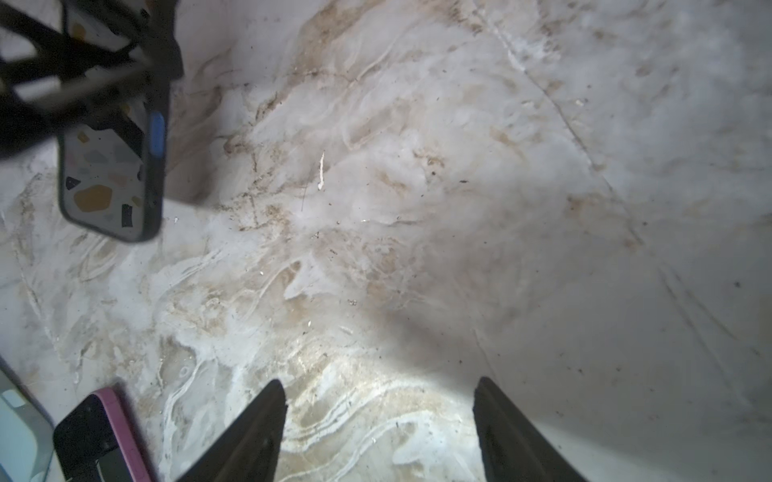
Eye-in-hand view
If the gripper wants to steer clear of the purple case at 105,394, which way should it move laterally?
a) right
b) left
a) right
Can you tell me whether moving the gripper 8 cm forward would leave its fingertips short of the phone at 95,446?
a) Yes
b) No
b) No
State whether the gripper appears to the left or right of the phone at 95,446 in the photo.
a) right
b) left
a) right
